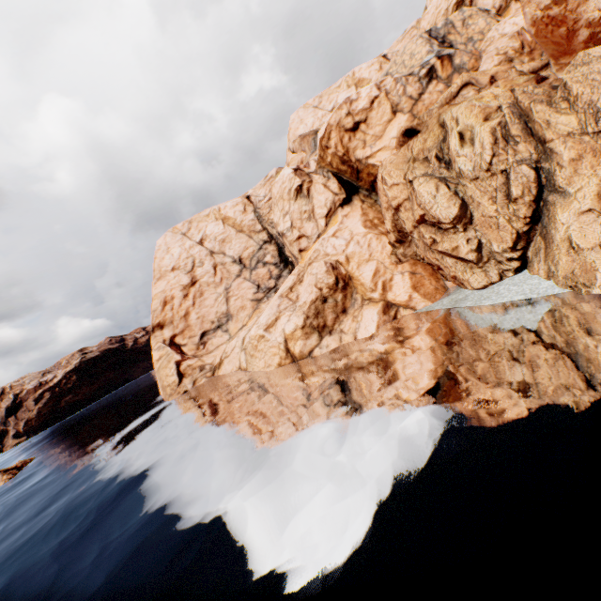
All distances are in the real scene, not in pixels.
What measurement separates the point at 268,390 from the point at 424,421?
54.6ft

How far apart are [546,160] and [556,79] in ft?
50.0

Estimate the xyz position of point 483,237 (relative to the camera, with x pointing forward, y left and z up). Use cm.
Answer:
(2300, -1398, 485)

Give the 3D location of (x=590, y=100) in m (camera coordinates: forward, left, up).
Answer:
(19.59, -18.89, 13.07)

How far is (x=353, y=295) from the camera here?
32.8m

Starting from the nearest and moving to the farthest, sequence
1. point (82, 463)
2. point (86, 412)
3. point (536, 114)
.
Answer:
point (536, 114)
point (82, 463)
point (86, 412)

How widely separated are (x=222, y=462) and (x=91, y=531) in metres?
9.14

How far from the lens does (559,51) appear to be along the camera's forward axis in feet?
86.7

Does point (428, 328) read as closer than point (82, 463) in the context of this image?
Yes

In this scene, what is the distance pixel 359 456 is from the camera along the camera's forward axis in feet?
45.2

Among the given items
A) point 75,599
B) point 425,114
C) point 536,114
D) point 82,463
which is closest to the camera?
point 75,599

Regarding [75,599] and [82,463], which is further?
[82,463]

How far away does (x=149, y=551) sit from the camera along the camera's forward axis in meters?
14.5

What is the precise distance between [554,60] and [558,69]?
0.98 meters

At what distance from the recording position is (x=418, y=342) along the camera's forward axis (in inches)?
870

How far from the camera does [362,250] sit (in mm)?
34125

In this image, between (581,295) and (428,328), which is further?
(428,328)

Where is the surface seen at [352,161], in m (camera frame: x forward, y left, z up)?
(39.94, -6.93, 18.53)

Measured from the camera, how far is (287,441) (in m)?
17.9

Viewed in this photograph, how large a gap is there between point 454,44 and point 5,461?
10775 centimetres

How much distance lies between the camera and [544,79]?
27.9 metres

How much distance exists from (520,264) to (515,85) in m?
19.1

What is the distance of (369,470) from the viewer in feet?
41.7
